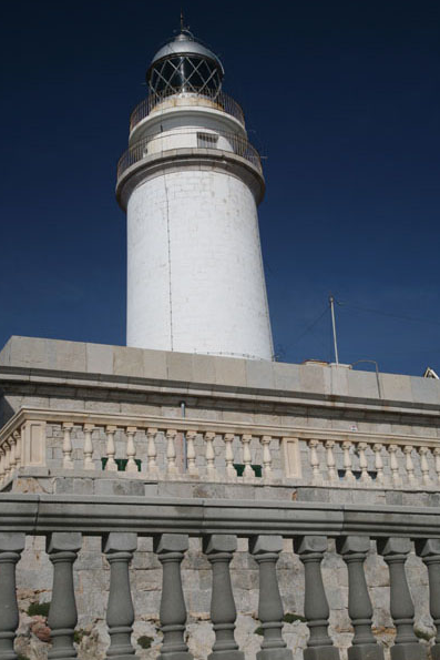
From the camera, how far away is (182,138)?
24431 mm

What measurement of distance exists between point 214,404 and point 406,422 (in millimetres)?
3366

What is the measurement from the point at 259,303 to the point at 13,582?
18888mm

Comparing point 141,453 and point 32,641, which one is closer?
point 32,641

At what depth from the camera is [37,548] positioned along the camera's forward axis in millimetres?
9334

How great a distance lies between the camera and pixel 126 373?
12.8 m

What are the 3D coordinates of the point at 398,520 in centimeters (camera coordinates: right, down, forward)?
(116, 124, 562)

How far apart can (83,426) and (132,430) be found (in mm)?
623

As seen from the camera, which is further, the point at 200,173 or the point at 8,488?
the point at 200,173

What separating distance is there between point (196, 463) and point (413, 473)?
309cm

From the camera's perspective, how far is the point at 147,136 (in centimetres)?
2517

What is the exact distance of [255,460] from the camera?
11745mm

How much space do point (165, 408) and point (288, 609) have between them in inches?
171

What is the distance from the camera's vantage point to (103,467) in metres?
11.0

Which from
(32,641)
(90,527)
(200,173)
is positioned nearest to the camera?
(90,527)

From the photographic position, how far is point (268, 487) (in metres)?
11.2

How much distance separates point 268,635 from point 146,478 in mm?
5701

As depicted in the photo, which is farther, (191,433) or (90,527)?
(191,433)

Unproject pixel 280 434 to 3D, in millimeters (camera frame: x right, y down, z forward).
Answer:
(814, 1392, 11530)

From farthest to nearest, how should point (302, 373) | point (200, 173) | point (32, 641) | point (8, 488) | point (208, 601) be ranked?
point (200, 173) > point (302, 373) > point (8, 488) > point (208, 601) > point (32, 641)

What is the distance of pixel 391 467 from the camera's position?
11899mm

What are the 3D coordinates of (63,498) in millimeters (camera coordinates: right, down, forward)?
(-876, 944, 4857)

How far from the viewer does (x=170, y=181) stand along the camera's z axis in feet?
78.0
